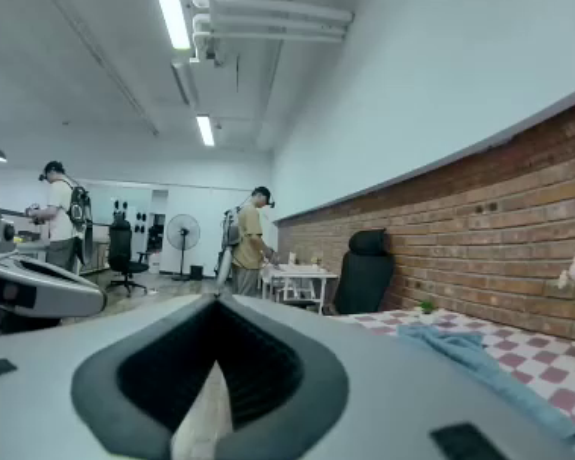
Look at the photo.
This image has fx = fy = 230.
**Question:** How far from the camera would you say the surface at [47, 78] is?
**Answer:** 170.8 cm from the camera.

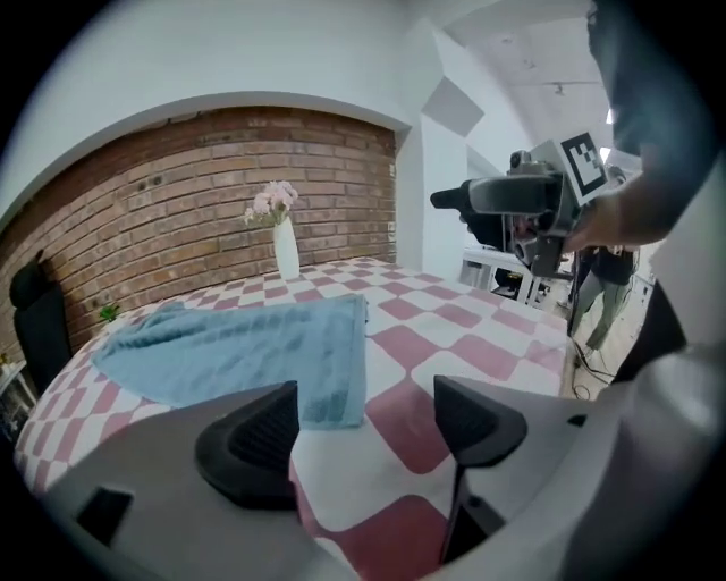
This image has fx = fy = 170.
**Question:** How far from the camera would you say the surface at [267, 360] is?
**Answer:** 20.3 cm from the camera.

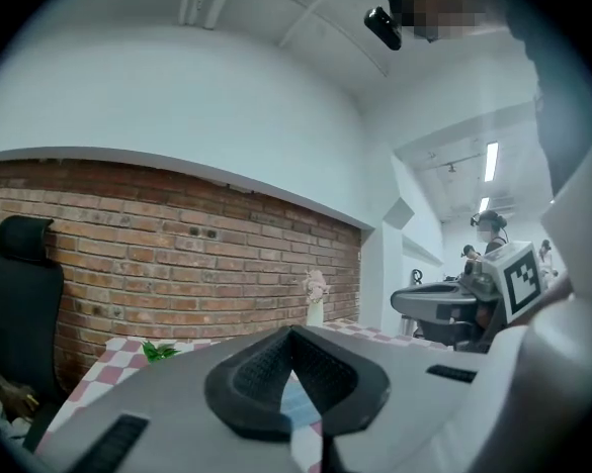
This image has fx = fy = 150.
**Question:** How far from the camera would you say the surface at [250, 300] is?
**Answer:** 64.0 cm from the camera.

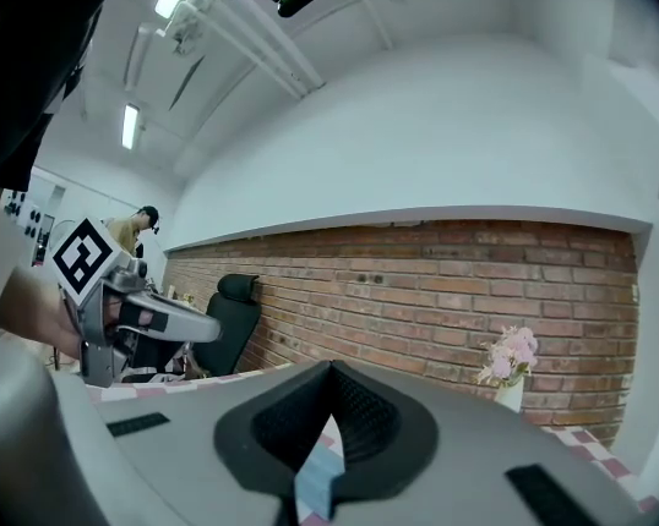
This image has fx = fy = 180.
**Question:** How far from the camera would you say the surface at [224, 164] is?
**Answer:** 195.9 cm from the camera.

